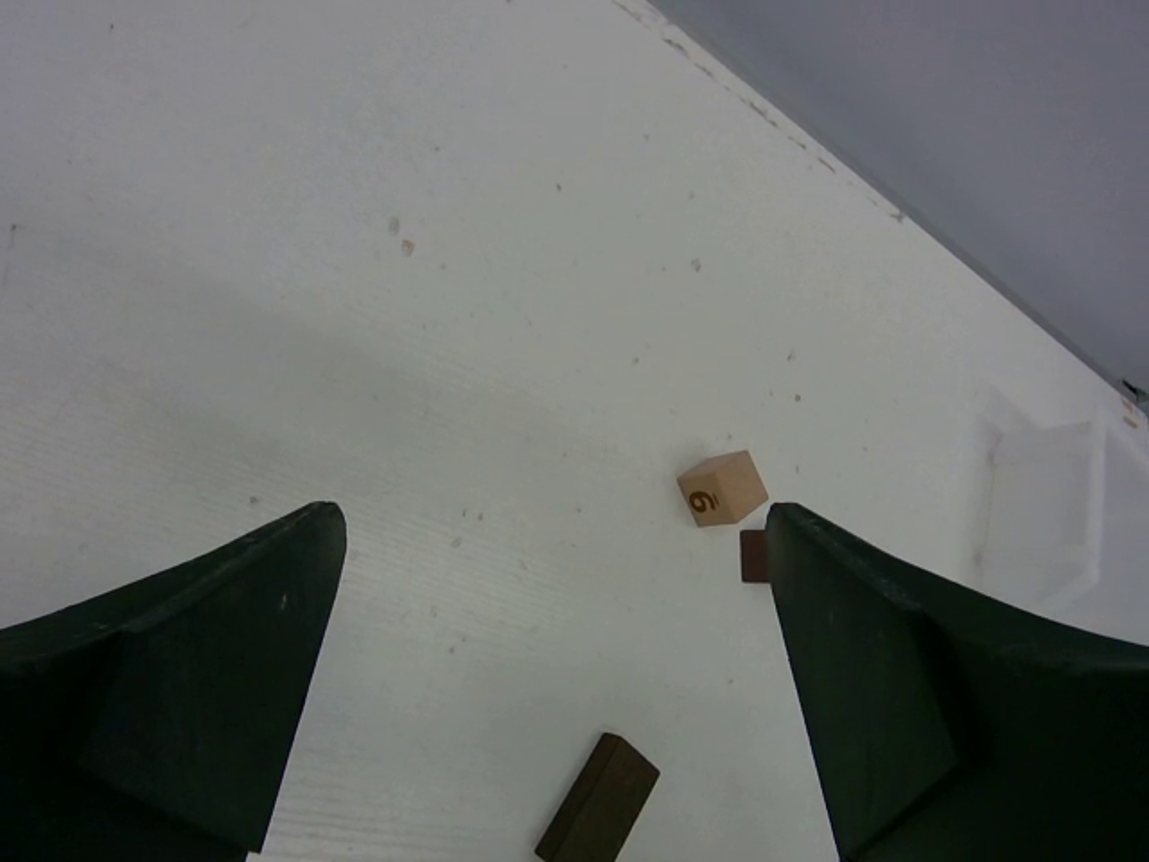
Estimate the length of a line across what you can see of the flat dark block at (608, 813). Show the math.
Real span ≈ 3.2 cm
Edge pixels: (570, 791), (630, 826)
Span in the image = √((630 - 570)² + (826 - 791)²) = 69 px
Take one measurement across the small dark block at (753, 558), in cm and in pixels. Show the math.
Real span ≈ 2.9 cm
Edge pixels: (752, 531), (755, 583)
Span in the image = √((755 - 752)² + (583 - 531)²) = 52 px
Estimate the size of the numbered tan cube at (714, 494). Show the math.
Real span ≈ 4.1 cm
Edge pixels: (687, 507), (757, 475)
Span in the image = √((757 - 687)² + (507 - 475)²) = 77 px
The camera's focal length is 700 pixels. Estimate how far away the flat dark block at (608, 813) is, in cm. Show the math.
Depth = focal length · real span / span in the image = 700 · 3.2 / 69 = 32.5 cm
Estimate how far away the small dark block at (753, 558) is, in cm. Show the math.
Depth = focal length · real span / span in the image = 700 · 2.9 / 52 = 39.0 cm
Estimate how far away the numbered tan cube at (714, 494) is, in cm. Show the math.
Depth = focal length · real span / span in the image = 700 · 4.1 / 77 = 37.3 cm
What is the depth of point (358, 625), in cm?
28.0
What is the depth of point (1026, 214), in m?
0.576
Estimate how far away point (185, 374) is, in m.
0.264
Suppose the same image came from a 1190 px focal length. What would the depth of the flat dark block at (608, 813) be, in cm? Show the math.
Depth = focal length · real span / span in the image = 1190 · 3.2 / 69 = 55.2 cm
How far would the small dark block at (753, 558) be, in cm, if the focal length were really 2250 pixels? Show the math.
Depth = focal length · real span / span in the image = 2250 · 2.9 / 52 = 125.5 cm
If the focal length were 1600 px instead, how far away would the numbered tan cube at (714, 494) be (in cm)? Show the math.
Depth = focal length · real span / span in the image = 1600 · 4.1 / 77 = 85.2 cm
